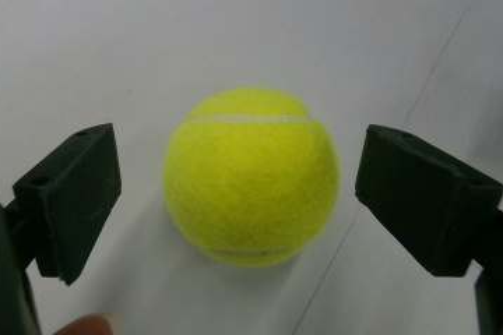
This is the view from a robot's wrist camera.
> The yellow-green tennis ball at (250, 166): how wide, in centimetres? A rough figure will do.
About 6 centimetres.
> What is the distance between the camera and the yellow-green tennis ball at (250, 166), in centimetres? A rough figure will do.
About 9 centimetres.
